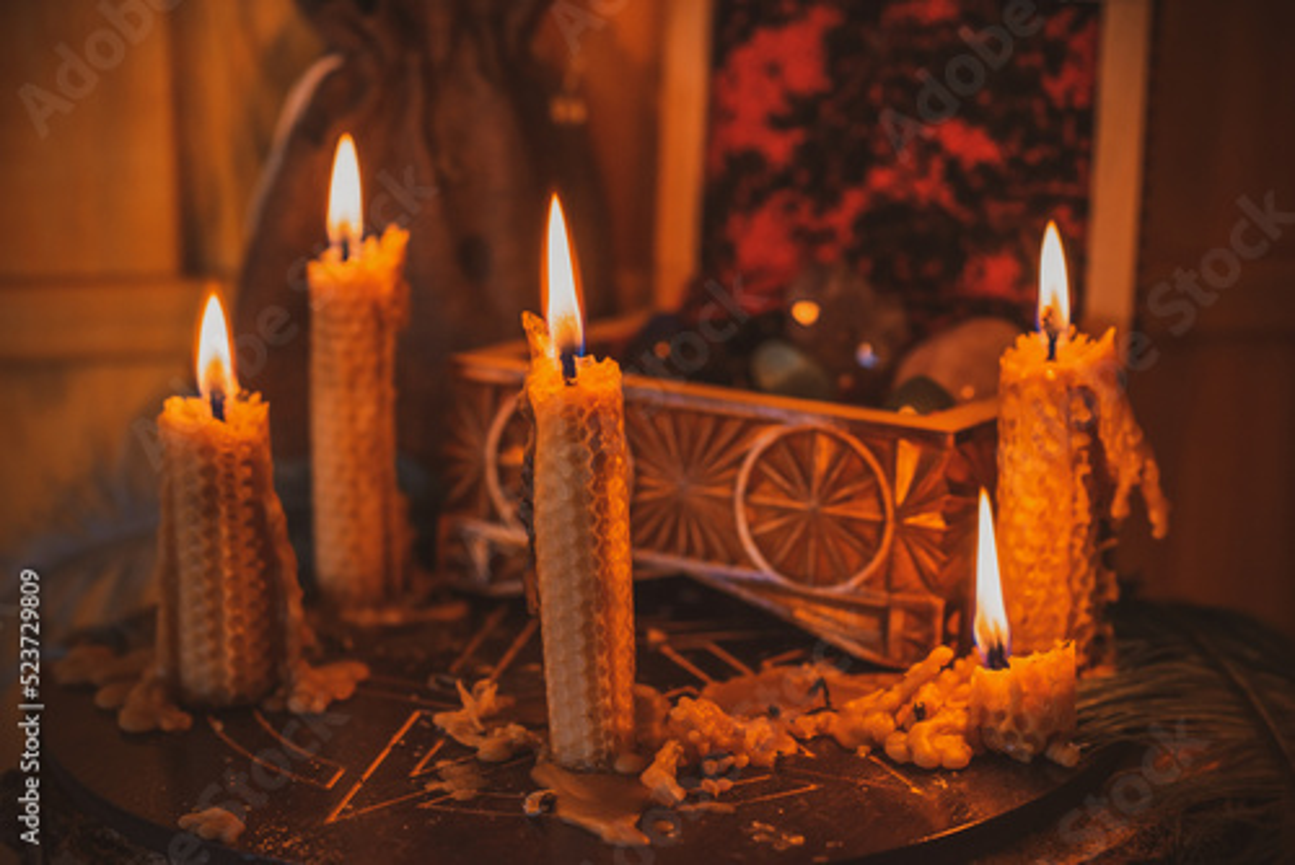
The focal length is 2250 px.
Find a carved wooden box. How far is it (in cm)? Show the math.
Position in the image: (749, 501)
Edges: (449, 449), (972, 537)
Apparent size = √((972 - 449)² + (537 - 449)²) = 530 px
Physical size ≈ 13.6 cm
Distance = focal length · physical size / apparent size = 2250 · 13.6 / 530 = 57.7 cm
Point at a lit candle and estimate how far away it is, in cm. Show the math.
Position in the image: (581, 524)
Edges: (555, 198), (596, 767)
Apparent size = √((596 - 555)² + (767 - 198)²) = 570 px
Physical size ≈ 12.7 cm
Distance = focal length · physical size / apparent size = 2250 · 12.7 / 570 = 50.1 cm
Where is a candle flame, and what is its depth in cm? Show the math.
Position in the image: (990, 589)
Edges: (982, 490), (993, 653)
Apparent size = √((993 - 982)² + (653 - 490)²) = 163 px
Physical size ≈ 3.8 cm
Distance = focal length · physical size / apparent size = 2250 · 3.8 / 163 = 52.5 cm
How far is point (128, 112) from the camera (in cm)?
73.5
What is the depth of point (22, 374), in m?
0.75
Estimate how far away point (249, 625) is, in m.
0.54
